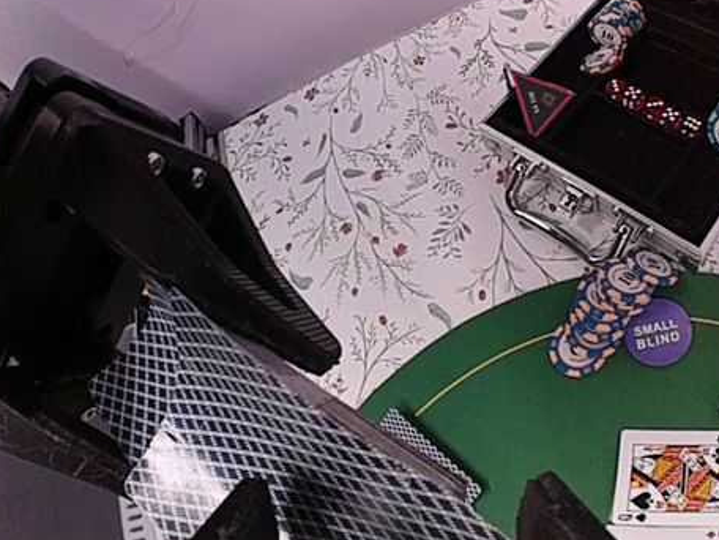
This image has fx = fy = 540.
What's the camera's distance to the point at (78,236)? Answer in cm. About 13.0 cm.
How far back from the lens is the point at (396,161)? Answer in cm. About 47.1 cm.
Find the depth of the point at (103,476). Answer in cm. About 11.8 cm.
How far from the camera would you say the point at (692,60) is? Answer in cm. About 37.5 cm.
